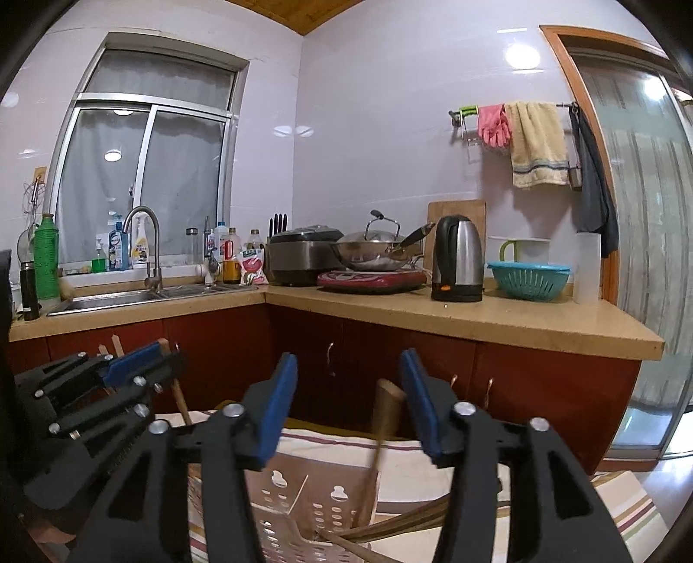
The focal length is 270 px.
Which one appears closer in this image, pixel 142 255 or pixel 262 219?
pixel 142 255

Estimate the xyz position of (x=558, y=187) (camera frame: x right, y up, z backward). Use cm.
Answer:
(78.8, 39.5, -70.5)

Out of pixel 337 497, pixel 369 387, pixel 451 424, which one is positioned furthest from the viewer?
pixel 369 387

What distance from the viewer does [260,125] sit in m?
1.399

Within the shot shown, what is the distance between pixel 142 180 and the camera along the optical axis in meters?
1.003

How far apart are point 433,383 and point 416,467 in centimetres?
35.0

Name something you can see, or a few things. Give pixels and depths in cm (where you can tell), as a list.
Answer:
- sink [113, 299]
- L-shaped kitchen counter [477, 316]: 49.5 cm
- wooden utensil [383, 420]

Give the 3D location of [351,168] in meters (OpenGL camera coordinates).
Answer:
(0.017, 0.673, -1.330)

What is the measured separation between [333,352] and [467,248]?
461 mm

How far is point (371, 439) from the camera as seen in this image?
428 millimetres

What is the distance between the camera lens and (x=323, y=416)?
0.794 metres

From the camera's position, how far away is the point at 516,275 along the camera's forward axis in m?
0.650

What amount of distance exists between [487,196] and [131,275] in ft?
5.297

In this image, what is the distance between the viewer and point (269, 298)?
0.899 meters

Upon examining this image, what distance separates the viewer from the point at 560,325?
384 millimetres

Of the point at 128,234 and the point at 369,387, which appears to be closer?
the point at 369,387

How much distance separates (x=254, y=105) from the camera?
4.377ft

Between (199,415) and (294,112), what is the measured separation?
1.934 metres
